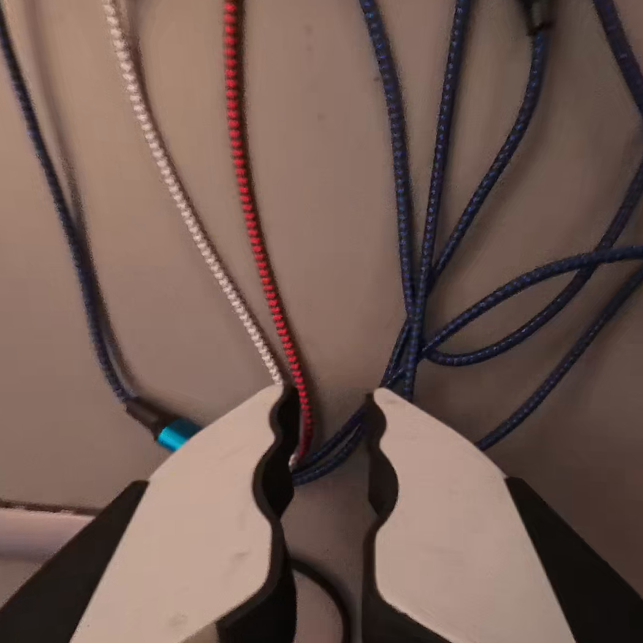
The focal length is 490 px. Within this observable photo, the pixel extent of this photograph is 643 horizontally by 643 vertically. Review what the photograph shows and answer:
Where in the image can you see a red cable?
(239, 170)

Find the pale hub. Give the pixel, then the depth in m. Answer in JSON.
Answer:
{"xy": [13, 529], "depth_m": 0.176}

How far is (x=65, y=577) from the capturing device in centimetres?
6.9

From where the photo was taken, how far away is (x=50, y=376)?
0.557ft

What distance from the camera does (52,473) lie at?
0.576 feet

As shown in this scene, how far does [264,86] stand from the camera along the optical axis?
0.500ft

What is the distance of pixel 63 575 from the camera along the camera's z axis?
2.73 inches

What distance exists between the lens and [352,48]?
0.490ft

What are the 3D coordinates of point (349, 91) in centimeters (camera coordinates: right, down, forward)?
(0.8, -5.8, 15.1)

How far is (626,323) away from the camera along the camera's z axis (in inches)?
6.00

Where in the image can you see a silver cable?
(154, 138)

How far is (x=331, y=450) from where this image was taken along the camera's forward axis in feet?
0.53
